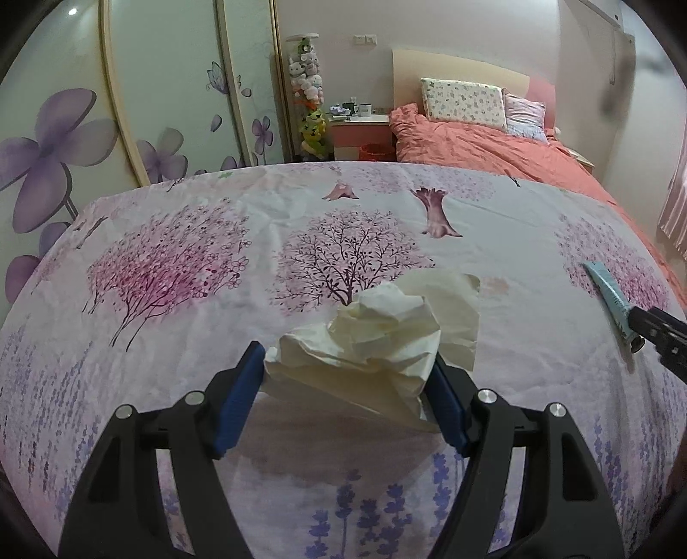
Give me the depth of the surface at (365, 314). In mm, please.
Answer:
94 mm
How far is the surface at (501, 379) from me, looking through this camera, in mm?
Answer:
126 mm
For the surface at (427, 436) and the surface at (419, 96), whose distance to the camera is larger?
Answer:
the surface at (419, 96)
